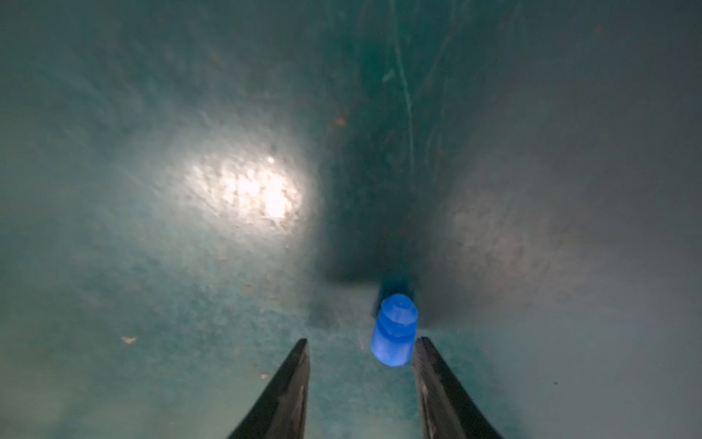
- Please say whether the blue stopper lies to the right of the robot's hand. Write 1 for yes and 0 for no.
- 1
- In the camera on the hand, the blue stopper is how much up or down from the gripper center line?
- 1.6 centimetres up
